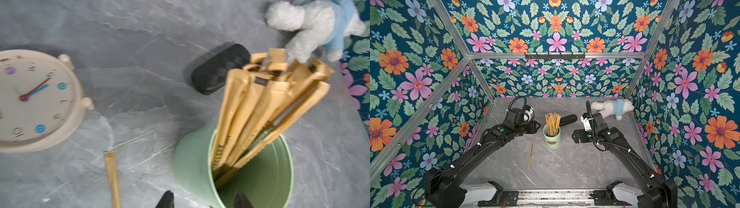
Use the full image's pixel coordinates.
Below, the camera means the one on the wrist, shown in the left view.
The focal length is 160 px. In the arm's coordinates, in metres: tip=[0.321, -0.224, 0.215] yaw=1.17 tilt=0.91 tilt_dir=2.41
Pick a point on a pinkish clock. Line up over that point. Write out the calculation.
Pinkish clock: pixel (25, 100)
Spot straight below the gripper: (159, 183)
Error right in the picture ≈ -0.183 m
Error up in the picture ≈ 0.098 m
Picture right, in the arm's axes = (cos(yaw), sin(yaw)) = (cos(1.17), sin(1.17)) = (0.390, 0.921)
Picture up, in the arm's axes = (-sin(yaw), cos(yaw)) = (-0.921, 0.390)
Move = error right · picture right + error up · picture up = -0.183 · (0.390, 0.921) + 0.098 · (-0.921, 0.390) = (-0.162, -0.130) m
New position = tip + move = (0.321, -0.224) + (-0.162, -0.130) = (0.159, -0.354) m
Distance to move = √((-0.162)² + (-0.130)²) = 0.208 m
Lined up already (within 0.02 m)? 0.208 ≥ 0.02, so no
